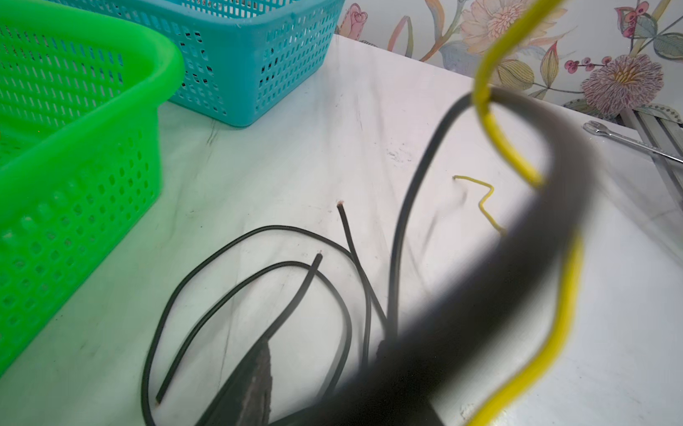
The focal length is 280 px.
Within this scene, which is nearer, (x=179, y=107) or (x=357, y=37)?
(x=179, y=107)

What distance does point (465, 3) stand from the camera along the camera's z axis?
0.468 meters

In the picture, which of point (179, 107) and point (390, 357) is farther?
point (179, 107)

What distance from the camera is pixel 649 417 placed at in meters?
0.174

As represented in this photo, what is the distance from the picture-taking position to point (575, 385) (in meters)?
0.178

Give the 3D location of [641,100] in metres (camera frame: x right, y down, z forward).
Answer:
(0.464, -0.165, 0.458)

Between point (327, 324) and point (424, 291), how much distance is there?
7.1cm

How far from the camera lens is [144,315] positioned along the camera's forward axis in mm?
155

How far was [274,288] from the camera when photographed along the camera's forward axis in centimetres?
17.9

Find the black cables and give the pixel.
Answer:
(189,278)

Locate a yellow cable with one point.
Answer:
(568, 302)

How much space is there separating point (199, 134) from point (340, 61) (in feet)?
0.835

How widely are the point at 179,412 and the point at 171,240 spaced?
0.323 ft

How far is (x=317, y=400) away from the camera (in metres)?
0.147

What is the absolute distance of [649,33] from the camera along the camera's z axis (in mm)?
412

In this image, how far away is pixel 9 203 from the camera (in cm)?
8.5

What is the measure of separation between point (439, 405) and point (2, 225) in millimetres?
200

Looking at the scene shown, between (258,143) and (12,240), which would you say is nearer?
(12,240)

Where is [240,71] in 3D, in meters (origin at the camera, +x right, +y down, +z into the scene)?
(-0.083, -0.108, 0.218)
